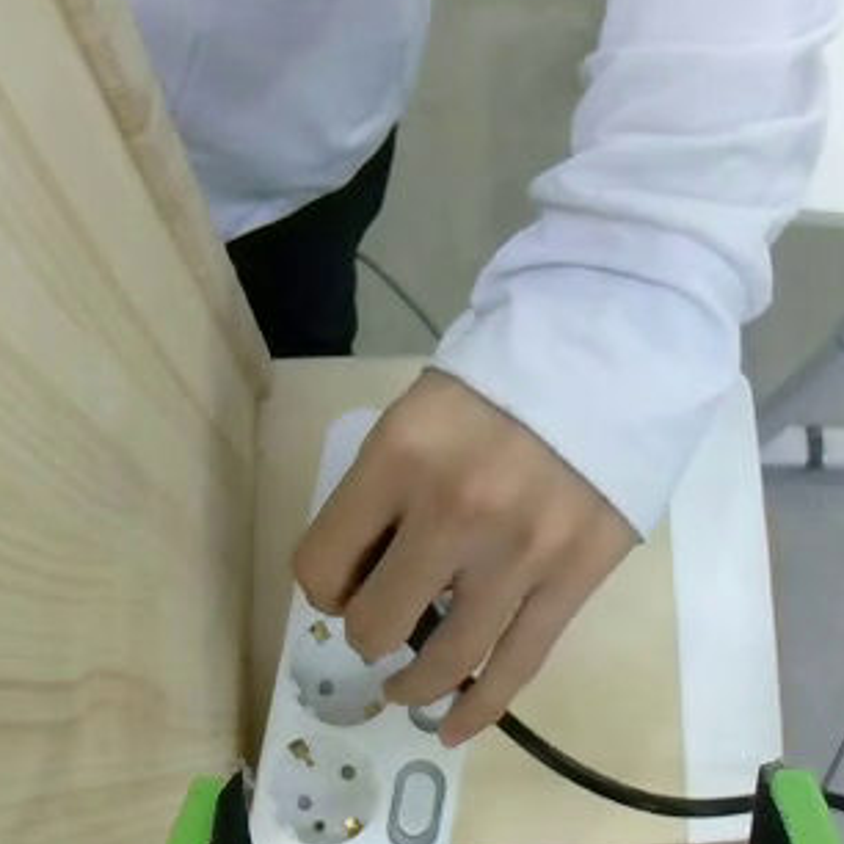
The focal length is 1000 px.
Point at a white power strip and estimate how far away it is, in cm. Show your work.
Pixel: (354, 781)
Edge pixels: (265, 741), (458, 777)
Apparent size = sqrt((458 - 265)^2 + (777 - 741)^2) = 196 px
Real size: about 6.7 cm
Distance from the camera = focal length * real size / apparent size = 1000 * 6.7 / 196 = 34.2 cm
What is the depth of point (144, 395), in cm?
22.7
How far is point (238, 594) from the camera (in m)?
0.354
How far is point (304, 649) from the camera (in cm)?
33.7
